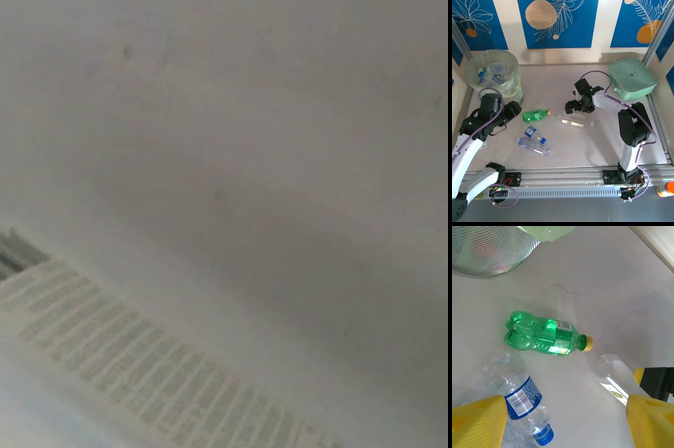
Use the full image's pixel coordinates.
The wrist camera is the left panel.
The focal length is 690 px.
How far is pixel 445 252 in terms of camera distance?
0.438ft

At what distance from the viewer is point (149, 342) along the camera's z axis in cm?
13.1

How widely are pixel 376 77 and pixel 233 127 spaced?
30 mm

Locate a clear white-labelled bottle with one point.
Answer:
(188, 410)

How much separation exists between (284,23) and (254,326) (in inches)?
2.46

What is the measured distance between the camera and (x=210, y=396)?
12.4 cm

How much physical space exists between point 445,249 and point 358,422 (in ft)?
0.136

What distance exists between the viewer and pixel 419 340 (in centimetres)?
13.8

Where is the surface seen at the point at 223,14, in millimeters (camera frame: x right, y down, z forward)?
(0, -42, 137)

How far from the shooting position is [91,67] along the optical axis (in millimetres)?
146

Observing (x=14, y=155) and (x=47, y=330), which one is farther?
(x=14, y=155)

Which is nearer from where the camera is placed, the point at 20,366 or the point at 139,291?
the point at 20,366

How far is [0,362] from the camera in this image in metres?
0.110

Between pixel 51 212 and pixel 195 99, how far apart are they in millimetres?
42

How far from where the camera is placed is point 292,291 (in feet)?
0.471

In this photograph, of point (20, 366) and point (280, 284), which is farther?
point (280, 284)

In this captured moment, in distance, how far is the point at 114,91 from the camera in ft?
0.478

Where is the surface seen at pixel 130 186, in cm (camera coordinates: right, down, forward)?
(-2.0, -0.8, 14.9)
